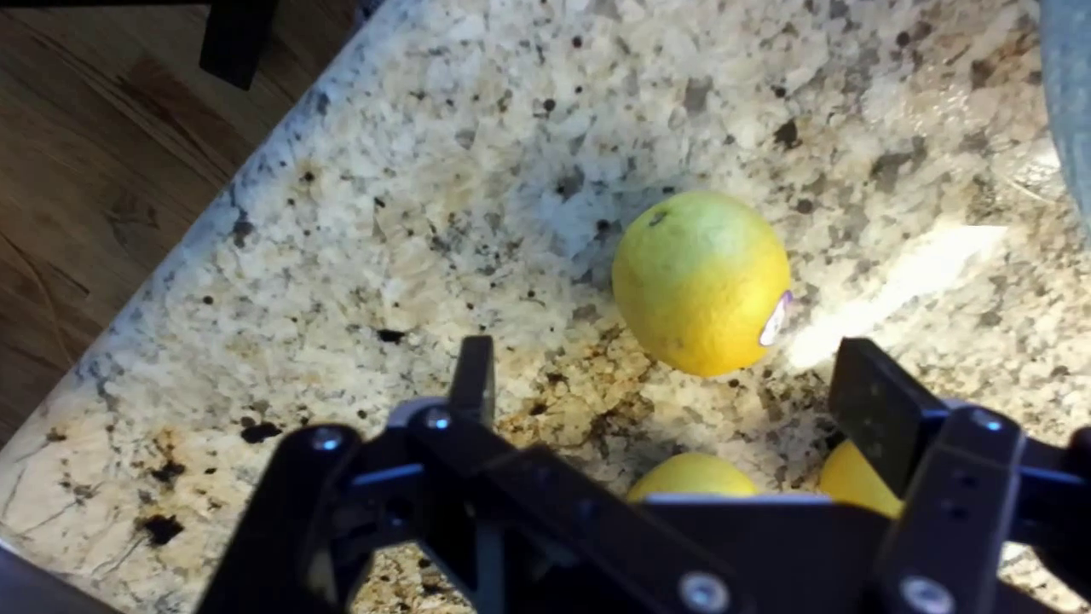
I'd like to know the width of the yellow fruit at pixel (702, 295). 5.5 centimetres.
